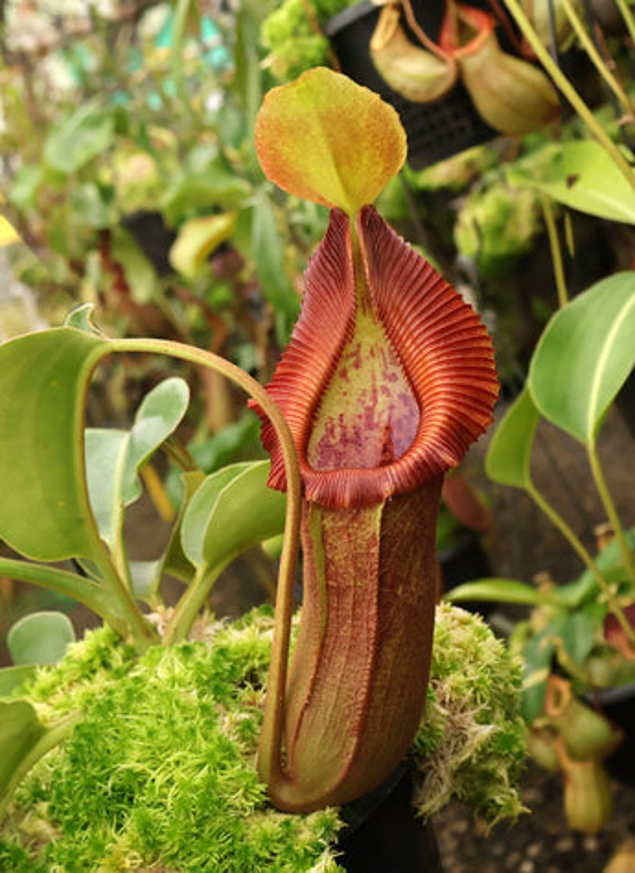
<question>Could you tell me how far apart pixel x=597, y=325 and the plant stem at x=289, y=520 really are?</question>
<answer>24.9 cm</answer>
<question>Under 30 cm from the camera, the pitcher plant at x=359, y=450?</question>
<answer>no</answer>
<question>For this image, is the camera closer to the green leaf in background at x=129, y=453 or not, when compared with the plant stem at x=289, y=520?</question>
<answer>no</answer>
